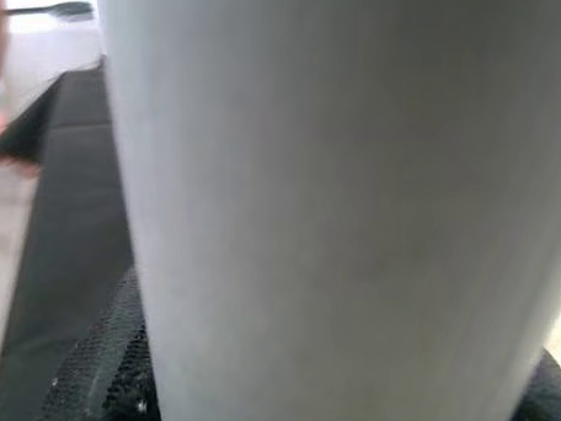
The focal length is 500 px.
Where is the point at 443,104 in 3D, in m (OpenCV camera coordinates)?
(0.013, -0.008, 0.039)

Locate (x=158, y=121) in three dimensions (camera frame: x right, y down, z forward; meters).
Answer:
(-0.012, -0.008, 0.046)

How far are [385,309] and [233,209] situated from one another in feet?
0.058

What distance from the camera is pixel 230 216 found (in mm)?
46

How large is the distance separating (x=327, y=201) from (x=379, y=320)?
1.4cm

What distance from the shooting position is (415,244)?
46 mm

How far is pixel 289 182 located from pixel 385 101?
1.0cm

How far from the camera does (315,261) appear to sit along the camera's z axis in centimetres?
4.7

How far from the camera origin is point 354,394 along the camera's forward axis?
0.183ft

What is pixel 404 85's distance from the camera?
39mm

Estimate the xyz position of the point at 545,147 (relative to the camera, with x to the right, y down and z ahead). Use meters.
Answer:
(0.022, -0.005, 0.043)

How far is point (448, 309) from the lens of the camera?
5.0 centimetres

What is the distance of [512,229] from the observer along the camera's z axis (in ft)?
0.154

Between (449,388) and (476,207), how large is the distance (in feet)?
0.077

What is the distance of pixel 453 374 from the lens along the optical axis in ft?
0.183

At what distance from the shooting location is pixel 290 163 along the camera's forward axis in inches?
1.66
